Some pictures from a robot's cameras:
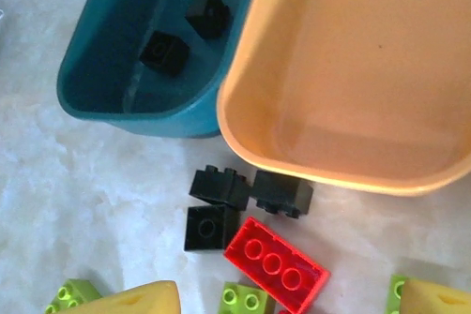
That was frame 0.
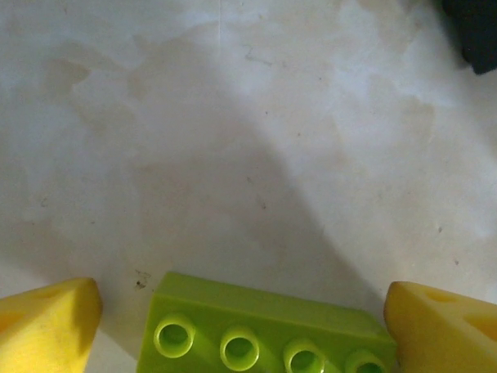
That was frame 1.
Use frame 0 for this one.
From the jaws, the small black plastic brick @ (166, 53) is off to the left as seen in the photo.
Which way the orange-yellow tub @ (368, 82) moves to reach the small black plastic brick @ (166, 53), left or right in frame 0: left.
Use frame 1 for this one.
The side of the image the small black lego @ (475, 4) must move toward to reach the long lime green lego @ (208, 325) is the left.
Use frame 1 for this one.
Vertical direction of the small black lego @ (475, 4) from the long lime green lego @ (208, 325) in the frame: up
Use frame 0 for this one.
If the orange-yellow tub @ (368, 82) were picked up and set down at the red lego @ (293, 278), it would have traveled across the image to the left.
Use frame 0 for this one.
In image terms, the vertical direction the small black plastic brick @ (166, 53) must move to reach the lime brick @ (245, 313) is down.
